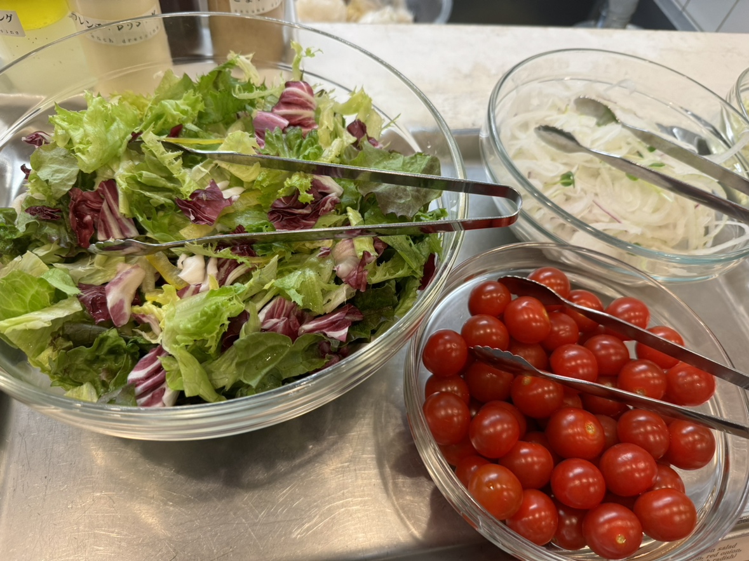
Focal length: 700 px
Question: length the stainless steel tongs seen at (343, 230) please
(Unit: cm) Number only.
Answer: 19.5

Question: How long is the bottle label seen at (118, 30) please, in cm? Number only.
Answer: 4.6

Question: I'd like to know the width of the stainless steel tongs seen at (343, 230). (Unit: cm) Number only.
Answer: 3.3

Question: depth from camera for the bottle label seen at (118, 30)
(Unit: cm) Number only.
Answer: 37.9

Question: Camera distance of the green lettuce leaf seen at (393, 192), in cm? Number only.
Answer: 32.6

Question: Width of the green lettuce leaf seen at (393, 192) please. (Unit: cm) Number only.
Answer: 4.1

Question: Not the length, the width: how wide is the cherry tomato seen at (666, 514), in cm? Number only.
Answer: 2.3

